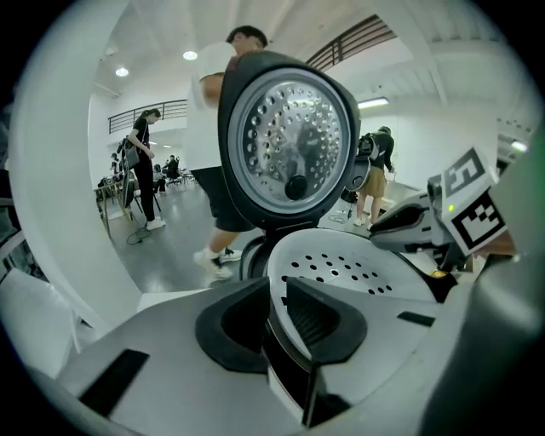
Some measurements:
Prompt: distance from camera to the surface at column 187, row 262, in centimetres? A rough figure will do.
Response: Maybe 105 centimetres.

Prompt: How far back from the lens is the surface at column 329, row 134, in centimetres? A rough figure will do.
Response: Somewhere near 20 centimetres.

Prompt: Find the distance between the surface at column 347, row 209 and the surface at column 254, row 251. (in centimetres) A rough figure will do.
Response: Around 275 centimetres.

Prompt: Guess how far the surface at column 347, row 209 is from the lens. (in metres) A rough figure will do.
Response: 2.48 metres, roughly.

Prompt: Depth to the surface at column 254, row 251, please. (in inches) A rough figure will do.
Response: Somewhere near 8 inches.

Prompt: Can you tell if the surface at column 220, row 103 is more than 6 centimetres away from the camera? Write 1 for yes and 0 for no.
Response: 1

